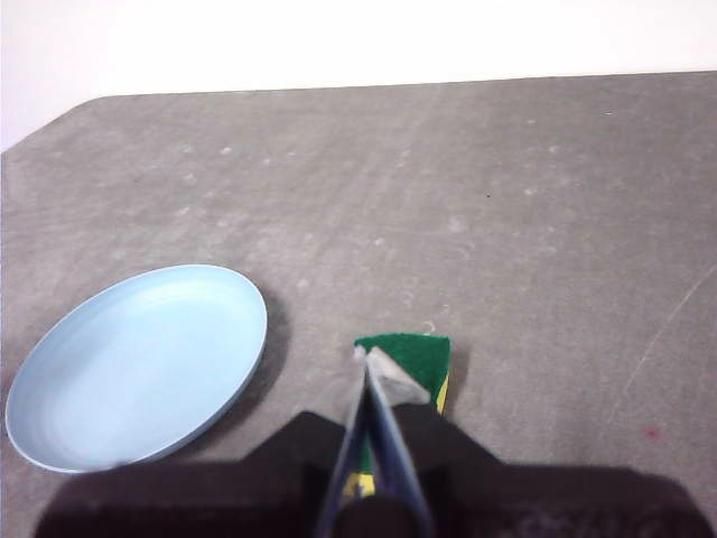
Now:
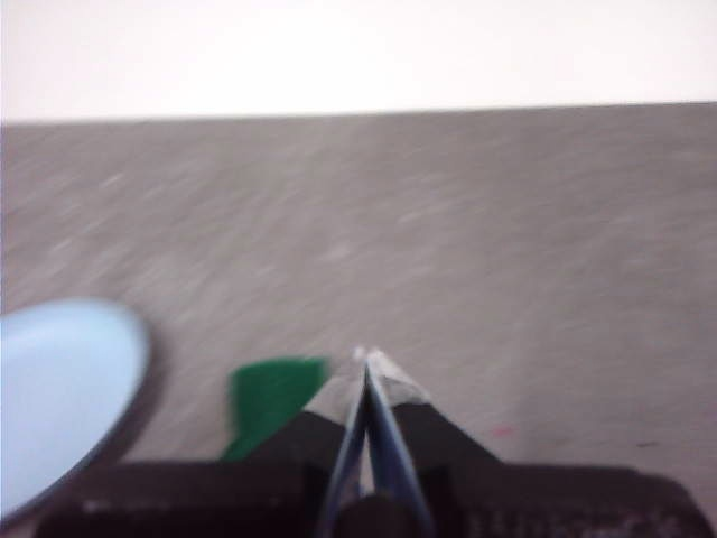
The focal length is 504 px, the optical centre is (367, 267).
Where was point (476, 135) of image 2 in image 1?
[604, 104]
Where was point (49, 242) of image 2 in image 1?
[172, 208]
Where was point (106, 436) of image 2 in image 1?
[237, 395]
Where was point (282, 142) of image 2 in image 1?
[391, 113]
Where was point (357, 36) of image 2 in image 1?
out of view
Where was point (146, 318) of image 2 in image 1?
[266, 284]
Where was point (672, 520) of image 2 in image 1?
on the gripper
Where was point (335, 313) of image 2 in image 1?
[454, 289]
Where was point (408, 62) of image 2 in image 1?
[529, 25]
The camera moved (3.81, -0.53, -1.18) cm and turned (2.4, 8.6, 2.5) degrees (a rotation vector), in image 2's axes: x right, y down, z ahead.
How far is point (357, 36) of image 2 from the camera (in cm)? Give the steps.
Same point in image 1: out of view, so can't triangulate
Estimated depth: about 69.7 cm
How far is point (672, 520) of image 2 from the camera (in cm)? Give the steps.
Same point in image 1: it moves with the camera, so can't triangulate
Estimated depth: about 5.4 cm
